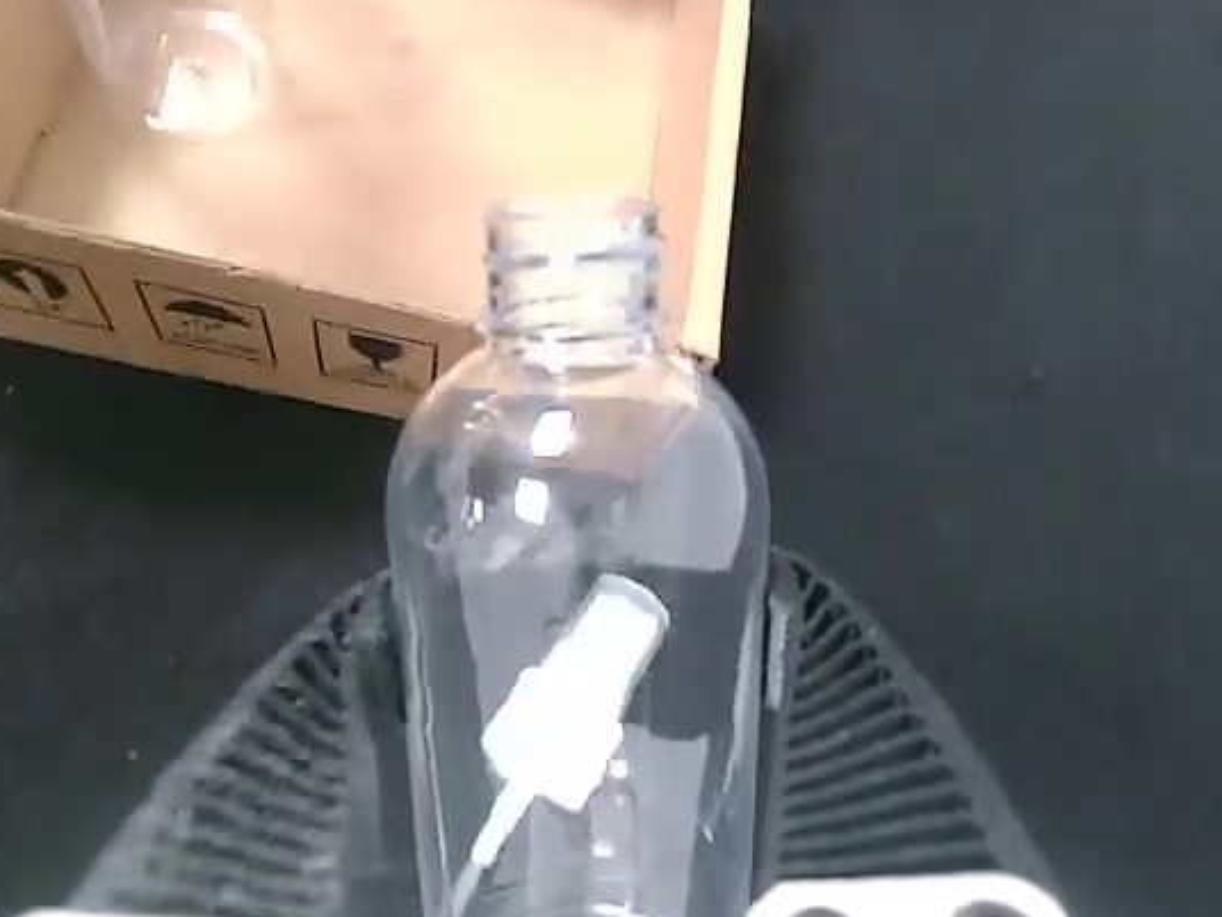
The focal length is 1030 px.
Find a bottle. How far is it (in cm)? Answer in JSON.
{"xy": [577, 489], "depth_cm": 10.4}
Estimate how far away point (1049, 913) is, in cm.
7.7
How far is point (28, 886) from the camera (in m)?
0.18
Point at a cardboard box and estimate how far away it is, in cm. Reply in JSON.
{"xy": [498, 58], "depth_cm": 25.6}
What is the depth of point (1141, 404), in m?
0.25
